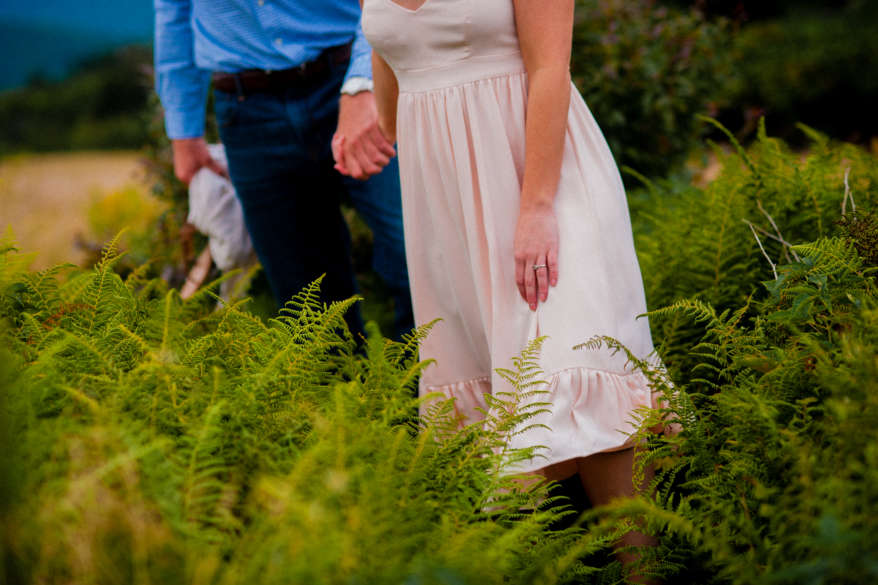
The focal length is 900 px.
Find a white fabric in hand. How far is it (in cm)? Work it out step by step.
Pixel: (219, 215)
Edge pixels: (207, 145), (233, 269)
Size in pixels = √((233 - 207)² + (269 - 145)²) = 127 px
True size ≈ 36.9 cm
Distance = focal length × true size / size in pixels = 900 × 36.9 / 127 = 261.5 cm
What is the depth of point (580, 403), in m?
1.518
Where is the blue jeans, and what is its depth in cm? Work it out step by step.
Pixel: (310, 196)
Edge pixels: (249, 93), (397, 336)
Size in pixels = √((397 - 249)² + (336 - 93)²) = 285 px
True size ≈ 66.8 cm
Distance = focal length × true size / size in pixels = 900 × 66.8 / 285 = 210.9 cm
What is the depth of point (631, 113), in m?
3.267
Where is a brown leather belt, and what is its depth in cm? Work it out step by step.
Pixel: (281, 76)
Edge pixels: (214, 87), (349, 57)
Size in pixels = √((349 - 214)² + (87 - 57)²) = 138 px
True size ≈ 31.7 cm
Distance = focal length × true size / size in pixels = 900 × 31.7 / 138 = 206.7 cm
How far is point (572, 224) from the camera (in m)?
1.582
